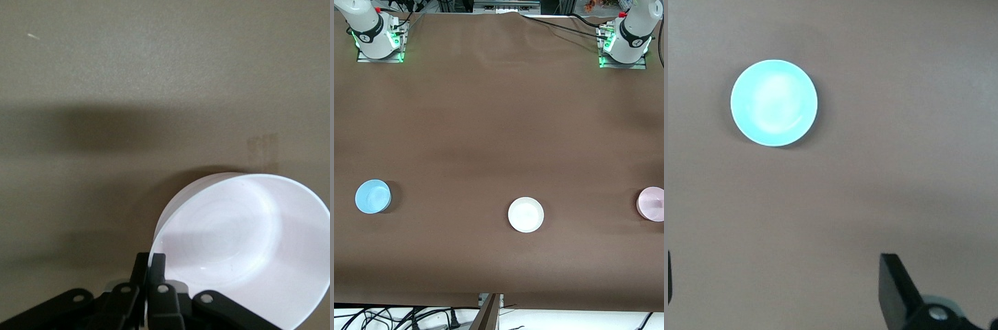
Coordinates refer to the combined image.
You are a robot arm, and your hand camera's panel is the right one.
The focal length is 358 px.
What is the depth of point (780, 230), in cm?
55.4
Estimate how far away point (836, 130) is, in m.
0.539
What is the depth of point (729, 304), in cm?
56.5
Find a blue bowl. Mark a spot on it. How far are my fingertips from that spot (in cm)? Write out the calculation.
Where the fingertips would meet: at (778, 261), depth ≈ 16.4 cm
Blue bowl: at (773, 102), depth ≈ 52.8 cm
Ahead = object depth - fingertip depth = 52.8 - 16.4 = 36.4 cm
Right of the fingertips ≈ -3.1 cm
Down from the fingertips ≈ -10.2 cm
Straight-line distance = sqrt(ahead^2 + right^2 + down^2) = sqrt(36.4^2 + (-3.1)^2 + (-10.2)^2) = 37.9 cm
